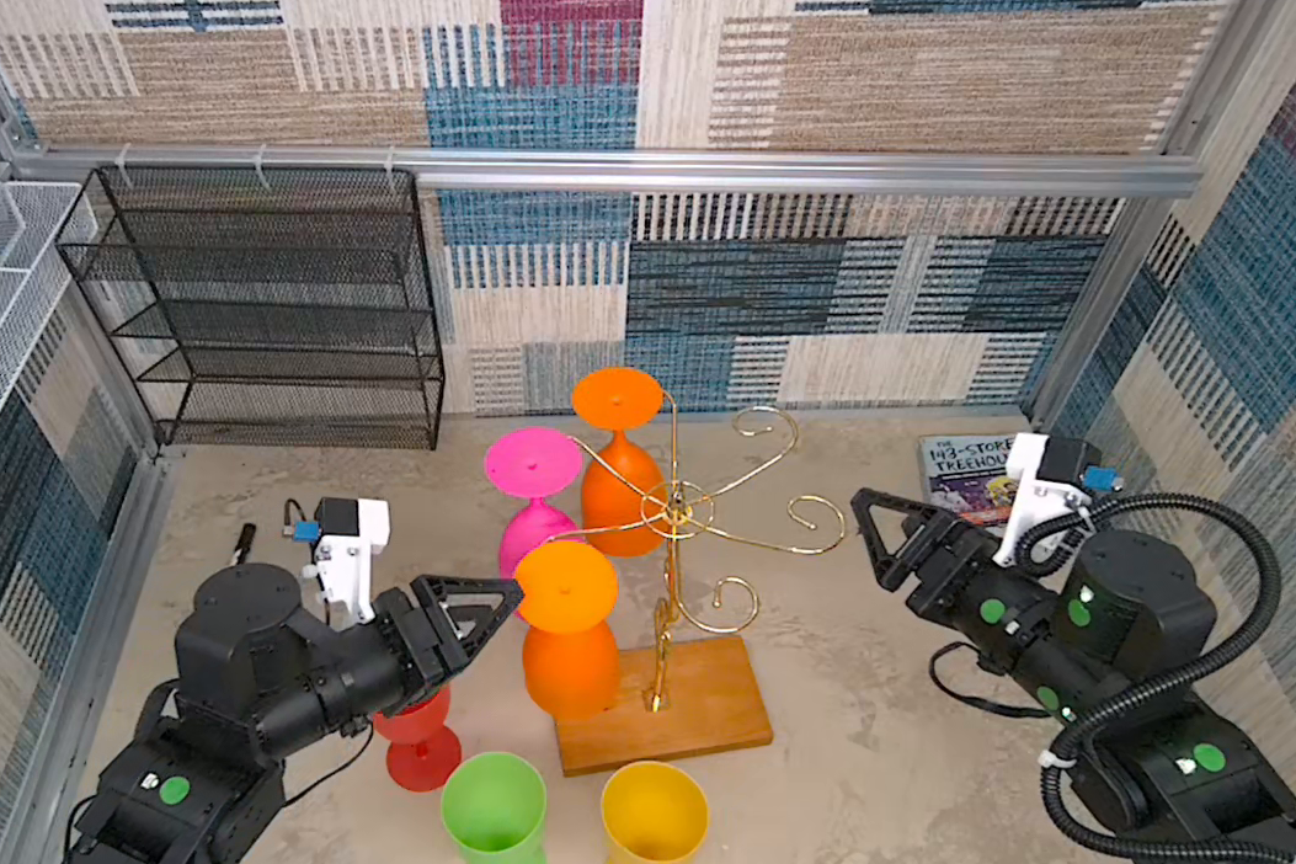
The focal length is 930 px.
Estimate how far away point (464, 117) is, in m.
0.949
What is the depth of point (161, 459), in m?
1.229
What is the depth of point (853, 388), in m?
1.251
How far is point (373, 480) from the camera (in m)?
1.179
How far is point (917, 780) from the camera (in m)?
0.922
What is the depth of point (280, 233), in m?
1.045
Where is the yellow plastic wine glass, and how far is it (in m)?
(655, 814), 0.792 m
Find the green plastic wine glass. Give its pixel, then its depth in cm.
(495, 804), 79.3 cm
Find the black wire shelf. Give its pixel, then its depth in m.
(251, 308), 1.125 m
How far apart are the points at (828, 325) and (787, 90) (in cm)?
33.0
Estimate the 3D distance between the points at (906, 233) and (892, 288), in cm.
7.9
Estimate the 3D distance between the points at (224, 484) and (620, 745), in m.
0.598
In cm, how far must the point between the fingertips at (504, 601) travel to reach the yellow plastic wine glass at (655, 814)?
25.9
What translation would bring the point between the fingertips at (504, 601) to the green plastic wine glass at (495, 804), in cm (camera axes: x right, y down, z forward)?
-1.5, 18.5, 12.4
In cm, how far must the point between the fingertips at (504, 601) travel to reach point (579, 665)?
10.7
